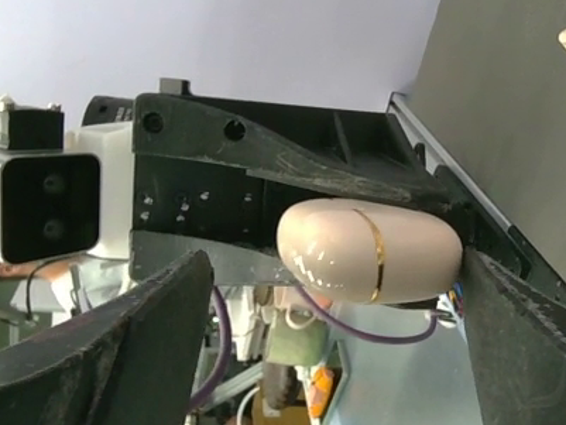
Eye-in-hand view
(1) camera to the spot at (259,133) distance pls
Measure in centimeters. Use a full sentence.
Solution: The z-distance from the camera to the spot at (259,133) is 19.0 cm.
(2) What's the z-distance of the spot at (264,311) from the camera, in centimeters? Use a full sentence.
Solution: In camera coordinates, the spot at (264,311) has a depth of 109.1 cm.
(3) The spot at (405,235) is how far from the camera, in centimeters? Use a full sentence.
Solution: The spot at (405,235) appears at a camera distance of 13.4 cm.
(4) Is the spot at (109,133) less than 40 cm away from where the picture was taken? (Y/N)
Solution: Y
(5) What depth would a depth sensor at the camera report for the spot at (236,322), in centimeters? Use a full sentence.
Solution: The picture puts the spot at (236,322) at a depth of 152.1 cm.
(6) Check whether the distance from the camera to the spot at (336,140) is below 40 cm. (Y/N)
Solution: Y
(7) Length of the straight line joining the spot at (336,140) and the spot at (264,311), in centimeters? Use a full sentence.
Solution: Measured point to point, the spot at (336,140) and the spot at (264,311) are 90.9 cm apart.
